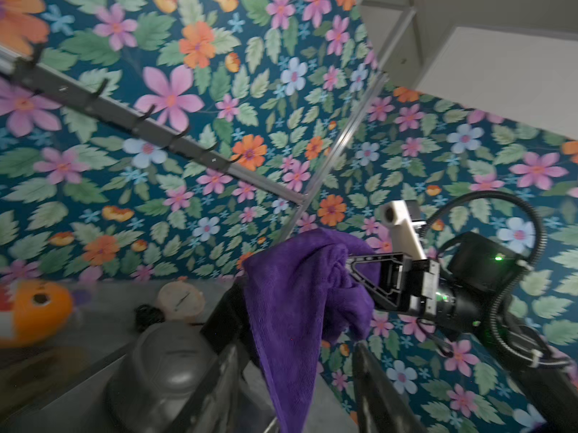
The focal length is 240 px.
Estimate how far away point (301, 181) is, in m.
0.97
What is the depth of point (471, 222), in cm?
71.5
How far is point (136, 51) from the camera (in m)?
0.45
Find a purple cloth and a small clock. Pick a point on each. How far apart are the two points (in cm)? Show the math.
Purple cloth: at (304, 296), depth ≈ 26.2 cm
Small clock: at (179, 298), depth ≈ 70.7 cm
Difference across the image ≈ 38.2 cm
Depth difference = 70.7 − 26.2 = 44.5 cm
Straight-line distance = √(difference across the image² + depth difference²) = √(38.2² + 44.5²) = 58.6 cm
